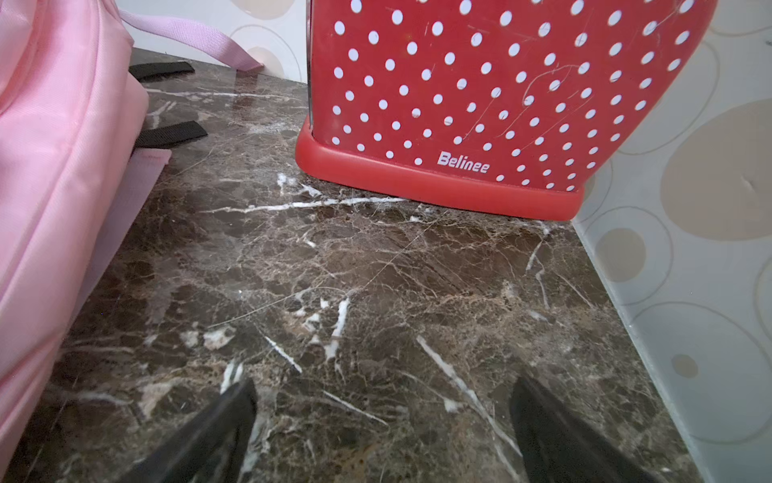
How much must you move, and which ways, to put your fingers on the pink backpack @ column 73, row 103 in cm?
left: 16.7 cm, up: 8.5 cm, forward: 9.5 cm

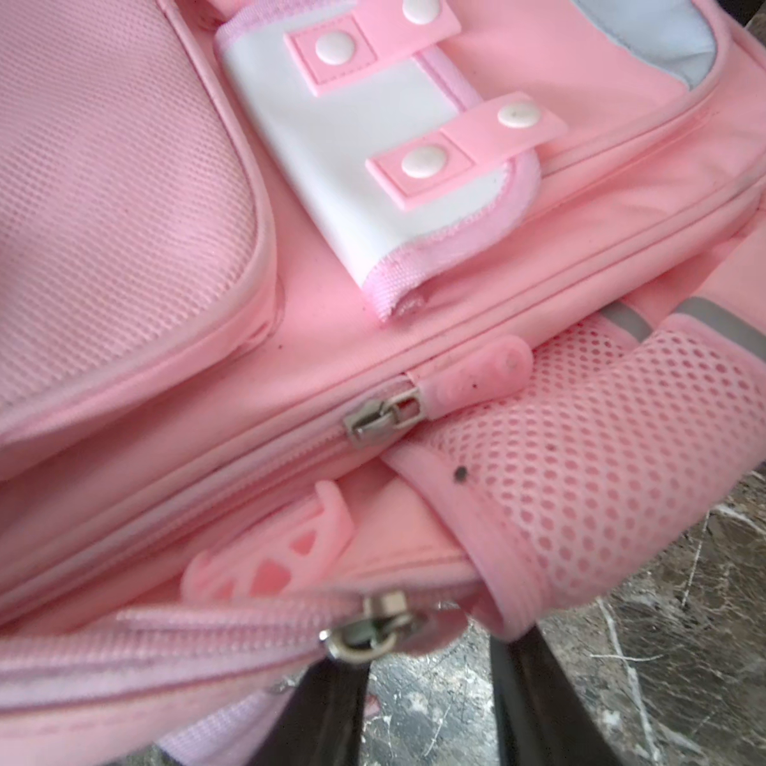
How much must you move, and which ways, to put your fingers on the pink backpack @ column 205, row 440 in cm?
left: 4.8 cm, up: 3.7 cm, forward: 1.3 cm

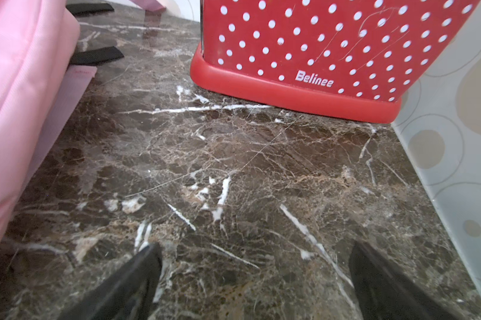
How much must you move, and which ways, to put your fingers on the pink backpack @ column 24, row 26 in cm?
left: 16.5 cm, up: 9.3 cm, forward: 9.6 cm

